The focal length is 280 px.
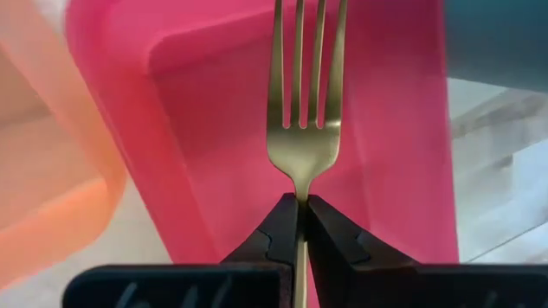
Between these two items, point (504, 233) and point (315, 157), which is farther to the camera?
point (504, 233)

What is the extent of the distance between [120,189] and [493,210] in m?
0.29

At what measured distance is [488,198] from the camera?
0.771 feet

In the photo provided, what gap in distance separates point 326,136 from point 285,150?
1.6 centimetres

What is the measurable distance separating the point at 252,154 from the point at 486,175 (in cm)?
19.8

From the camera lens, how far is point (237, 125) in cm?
16.1

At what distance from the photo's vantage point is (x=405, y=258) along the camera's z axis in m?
0.06

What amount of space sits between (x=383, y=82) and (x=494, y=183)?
164 millimetres

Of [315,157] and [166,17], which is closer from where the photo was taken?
[315,157]

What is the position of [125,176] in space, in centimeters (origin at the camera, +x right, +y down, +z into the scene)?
(-8.0, 1.2, 15.1)

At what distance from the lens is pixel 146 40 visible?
0.441 ft

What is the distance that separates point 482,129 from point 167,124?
0.23 m

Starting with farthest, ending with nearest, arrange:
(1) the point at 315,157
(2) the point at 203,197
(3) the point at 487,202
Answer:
1. (3) the point at 487,202
2. (2) the point at 203,197
3. (1) the point at 315,157

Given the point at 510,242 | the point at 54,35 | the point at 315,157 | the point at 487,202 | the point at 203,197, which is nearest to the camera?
the point at 315,157

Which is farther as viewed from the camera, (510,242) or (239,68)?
(510,242)

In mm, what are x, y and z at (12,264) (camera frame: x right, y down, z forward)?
(-137, 58, 146)

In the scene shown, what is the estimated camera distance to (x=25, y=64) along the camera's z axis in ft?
0.42

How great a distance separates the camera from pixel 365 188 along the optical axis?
0.637ft

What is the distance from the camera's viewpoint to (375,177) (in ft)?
0.62

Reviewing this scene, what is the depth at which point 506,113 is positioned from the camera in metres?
0.22

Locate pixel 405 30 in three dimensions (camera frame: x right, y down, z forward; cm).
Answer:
(5.9, -5.5, 12.4)

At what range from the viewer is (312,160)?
10.1 centimetres

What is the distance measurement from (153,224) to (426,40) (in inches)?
6.56
